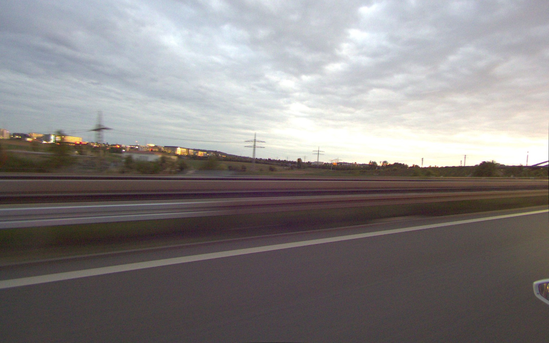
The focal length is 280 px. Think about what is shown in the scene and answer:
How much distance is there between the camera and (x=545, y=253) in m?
5.61

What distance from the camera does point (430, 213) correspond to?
10088 mm

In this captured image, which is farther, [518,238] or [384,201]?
[384,201]

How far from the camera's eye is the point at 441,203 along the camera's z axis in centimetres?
1158

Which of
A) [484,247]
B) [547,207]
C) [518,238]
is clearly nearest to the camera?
[484,247]

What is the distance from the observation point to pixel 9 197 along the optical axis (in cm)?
668

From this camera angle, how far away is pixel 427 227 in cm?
808

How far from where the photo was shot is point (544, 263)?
492 centimetres

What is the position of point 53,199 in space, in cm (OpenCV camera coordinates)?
(-547, 61, 691)

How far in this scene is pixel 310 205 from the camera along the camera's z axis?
7379 millimetres

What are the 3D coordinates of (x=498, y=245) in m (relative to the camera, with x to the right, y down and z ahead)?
(4.76, 1.49, 6.05)

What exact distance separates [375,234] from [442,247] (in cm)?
142

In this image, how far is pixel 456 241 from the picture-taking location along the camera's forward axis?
6.35 metres

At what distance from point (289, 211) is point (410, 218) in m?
4.61

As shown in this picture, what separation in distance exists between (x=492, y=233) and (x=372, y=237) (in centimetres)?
355

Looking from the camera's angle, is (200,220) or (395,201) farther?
(395,201)

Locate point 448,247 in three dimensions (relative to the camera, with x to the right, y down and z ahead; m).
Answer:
(3.53, 1.47, 5.78)

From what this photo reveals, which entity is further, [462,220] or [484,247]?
[462,220]

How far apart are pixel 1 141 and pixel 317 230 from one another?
9947 cm

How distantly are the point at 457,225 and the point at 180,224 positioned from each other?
25.8ft

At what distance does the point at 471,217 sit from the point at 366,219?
14.8ft

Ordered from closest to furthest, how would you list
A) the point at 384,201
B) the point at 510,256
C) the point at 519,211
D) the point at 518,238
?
the point at 510,256 < the point at 518,238 < the point at 384,201 < the point at 519,211

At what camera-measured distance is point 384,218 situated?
8.91 meters
